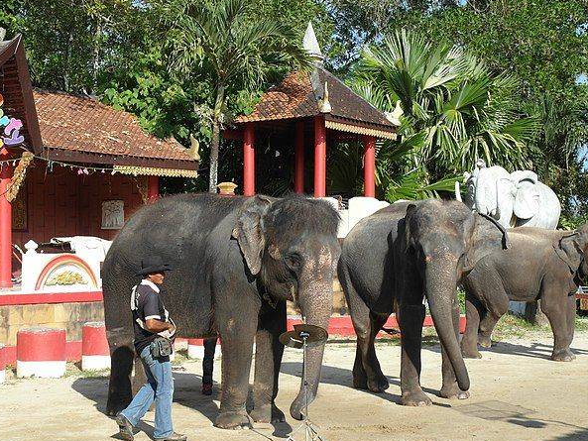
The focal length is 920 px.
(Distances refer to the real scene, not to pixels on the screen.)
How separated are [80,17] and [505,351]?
15.0m

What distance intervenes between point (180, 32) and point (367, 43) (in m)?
17.8

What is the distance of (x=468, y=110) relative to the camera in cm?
2516

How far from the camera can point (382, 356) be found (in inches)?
575

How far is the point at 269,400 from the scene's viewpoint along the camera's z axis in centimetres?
880

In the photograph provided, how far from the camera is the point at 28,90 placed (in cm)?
1592

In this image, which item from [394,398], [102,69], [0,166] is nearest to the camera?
[394,398]

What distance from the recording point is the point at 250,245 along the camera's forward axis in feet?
27.7

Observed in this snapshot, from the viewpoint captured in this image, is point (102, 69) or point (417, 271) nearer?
point (417, 271)

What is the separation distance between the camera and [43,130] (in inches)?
757

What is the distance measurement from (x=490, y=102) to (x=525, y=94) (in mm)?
5958

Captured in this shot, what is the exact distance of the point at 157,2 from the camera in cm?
2322

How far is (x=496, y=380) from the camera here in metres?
12.1

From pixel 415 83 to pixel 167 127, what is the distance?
23.0 feet

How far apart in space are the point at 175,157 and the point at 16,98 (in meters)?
5.78

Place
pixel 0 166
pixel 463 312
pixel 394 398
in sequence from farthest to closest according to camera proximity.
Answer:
pixel 463 312
pixel 0 166
pixel 394 398

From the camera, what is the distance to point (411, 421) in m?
9.28

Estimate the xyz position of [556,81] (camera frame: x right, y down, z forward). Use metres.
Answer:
(8.67, -4.58, 30.15)

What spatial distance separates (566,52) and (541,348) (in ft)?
58.1

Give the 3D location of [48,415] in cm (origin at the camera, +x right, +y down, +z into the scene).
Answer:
(-253, 201, 954)

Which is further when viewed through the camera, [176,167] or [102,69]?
[102,69]

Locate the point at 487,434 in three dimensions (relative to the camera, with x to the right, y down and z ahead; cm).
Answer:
(181, 201, 860)

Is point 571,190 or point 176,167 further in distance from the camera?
point 571,190
